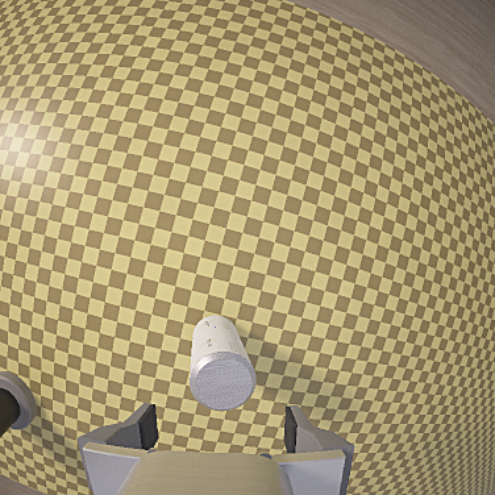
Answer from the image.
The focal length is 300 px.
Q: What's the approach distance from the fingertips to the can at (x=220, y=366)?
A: 0.087 meters in the pointing direction.
